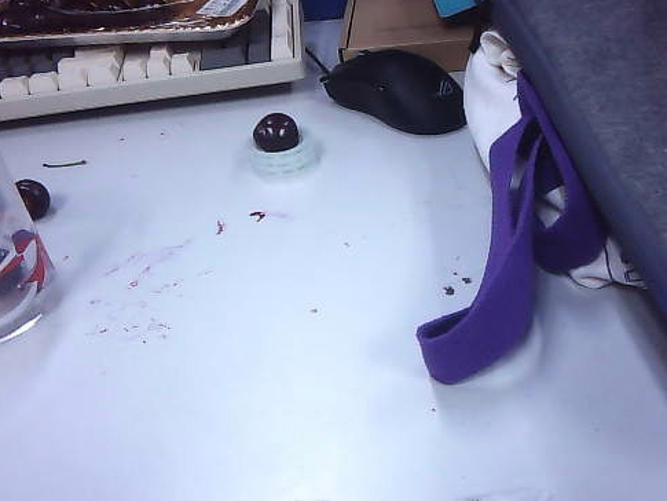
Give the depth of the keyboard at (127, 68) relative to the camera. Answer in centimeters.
53.0 cm

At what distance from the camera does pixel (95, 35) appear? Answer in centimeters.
52.4 cm

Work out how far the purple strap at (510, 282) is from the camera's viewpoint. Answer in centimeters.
26.0 cm

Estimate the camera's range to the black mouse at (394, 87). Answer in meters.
0.455 m

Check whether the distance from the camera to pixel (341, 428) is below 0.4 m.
Yes

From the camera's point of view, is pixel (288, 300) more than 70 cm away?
No

